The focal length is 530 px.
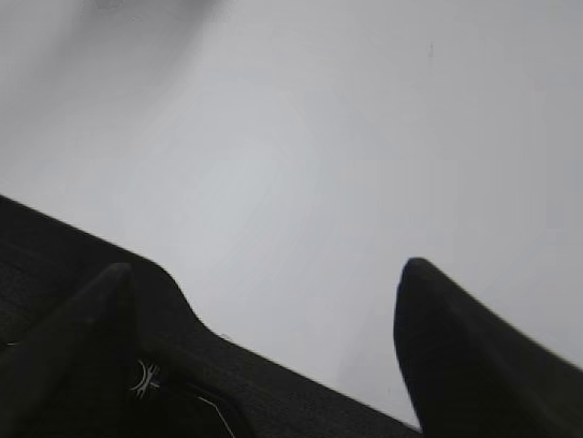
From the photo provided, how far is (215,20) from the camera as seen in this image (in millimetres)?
382

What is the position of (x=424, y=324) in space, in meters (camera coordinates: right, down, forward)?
(0.026, 0.020, 0.105)

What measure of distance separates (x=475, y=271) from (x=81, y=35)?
0.320 m

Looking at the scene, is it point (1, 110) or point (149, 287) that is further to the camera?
point (149, 287)

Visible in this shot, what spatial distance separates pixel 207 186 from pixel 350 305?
0.119 meters

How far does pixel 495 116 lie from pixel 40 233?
3.060 ft

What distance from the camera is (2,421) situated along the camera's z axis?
6.5cm

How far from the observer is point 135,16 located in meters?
0.386

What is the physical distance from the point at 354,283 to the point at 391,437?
699 mm

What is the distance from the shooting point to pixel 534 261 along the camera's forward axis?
32.4 centimetres

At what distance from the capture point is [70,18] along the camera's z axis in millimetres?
387

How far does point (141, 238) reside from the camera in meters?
0.336

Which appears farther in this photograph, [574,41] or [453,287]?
[574,41]

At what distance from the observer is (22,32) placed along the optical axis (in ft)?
1.263

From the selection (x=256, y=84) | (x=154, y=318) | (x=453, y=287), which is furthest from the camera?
(x=154, y=318)

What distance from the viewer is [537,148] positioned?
1.131 feet

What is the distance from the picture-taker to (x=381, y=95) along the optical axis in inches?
14.18

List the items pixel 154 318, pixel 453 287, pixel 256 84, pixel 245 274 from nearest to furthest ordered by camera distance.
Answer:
pixel 453 287 → pixel 245 274 → pixel 256 84 → pixel 154 318

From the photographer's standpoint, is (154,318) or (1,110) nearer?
(1,110)

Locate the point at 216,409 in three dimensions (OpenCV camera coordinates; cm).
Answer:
(-12.6, 31.6, 89.5)

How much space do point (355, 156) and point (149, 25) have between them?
18.3cm

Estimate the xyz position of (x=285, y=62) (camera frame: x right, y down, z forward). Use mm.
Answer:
(-5, -111, 370)
